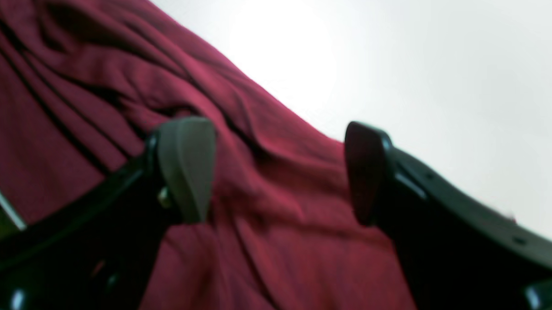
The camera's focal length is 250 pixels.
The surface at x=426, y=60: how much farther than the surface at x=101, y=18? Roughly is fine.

~0.04 m.

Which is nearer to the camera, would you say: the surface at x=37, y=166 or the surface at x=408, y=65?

The surface at x=37, y=166.

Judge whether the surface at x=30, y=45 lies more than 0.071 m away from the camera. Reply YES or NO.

YES.

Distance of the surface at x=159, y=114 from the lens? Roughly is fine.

~0.16 m.

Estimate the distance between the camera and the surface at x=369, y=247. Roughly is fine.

~0.17 m.

